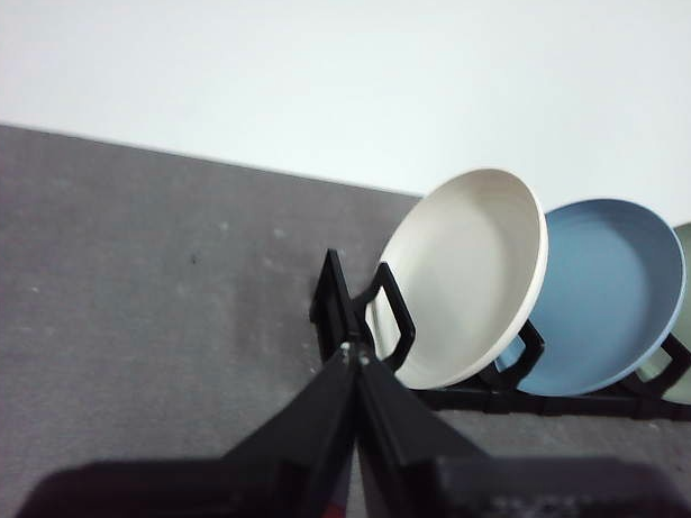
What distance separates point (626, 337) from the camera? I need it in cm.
42.1 centimetres
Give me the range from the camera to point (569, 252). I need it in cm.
51.0 centimetres
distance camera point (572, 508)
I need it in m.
0.051 metres
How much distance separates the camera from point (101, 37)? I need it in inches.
26.1 inches
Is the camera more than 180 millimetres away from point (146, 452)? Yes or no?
Yes
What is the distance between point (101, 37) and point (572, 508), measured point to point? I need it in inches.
30.0 inches
